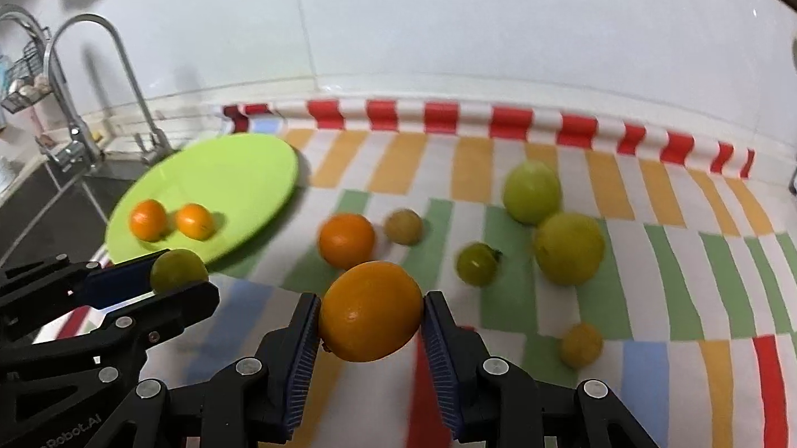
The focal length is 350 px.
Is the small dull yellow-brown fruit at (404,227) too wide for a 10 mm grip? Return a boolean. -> True
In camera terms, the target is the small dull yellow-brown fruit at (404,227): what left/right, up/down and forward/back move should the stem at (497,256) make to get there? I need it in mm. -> Left 57 mm, up 18 mm, forward 35 mm
